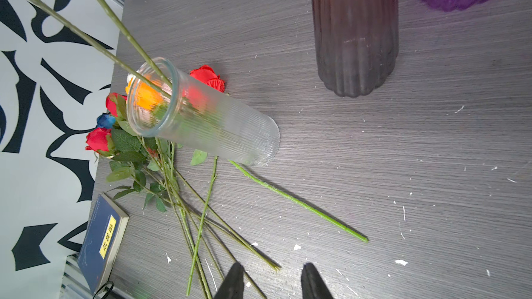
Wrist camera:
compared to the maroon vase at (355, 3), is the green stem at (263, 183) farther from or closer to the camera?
Farther.
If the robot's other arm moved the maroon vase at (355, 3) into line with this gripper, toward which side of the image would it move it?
Left.
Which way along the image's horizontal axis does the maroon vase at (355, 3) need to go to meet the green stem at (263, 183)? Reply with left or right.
Left.
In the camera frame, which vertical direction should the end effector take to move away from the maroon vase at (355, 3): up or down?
Down.
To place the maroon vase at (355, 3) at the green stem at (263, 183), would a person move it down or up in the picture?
Down.
